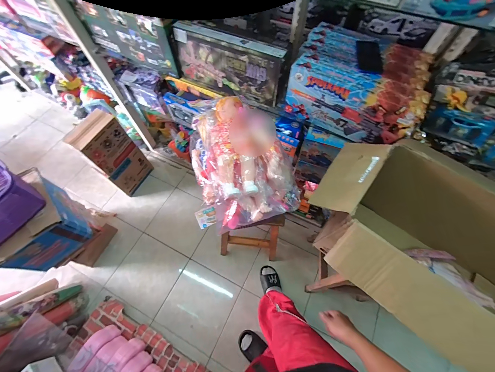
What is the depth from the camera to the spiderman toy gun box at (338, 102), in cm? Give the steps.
Edge pixels: (289, 77), (405, 135)
Physical size across the view ≈ 44.5 cm
Apparent size = √((405 - 289)² + (135 - 77)²) = 130 px
Focal length ≈ 220 px
Distance = focal length · physical size / apparent size = 220 · 44.5 / 130 = 75.3 cm
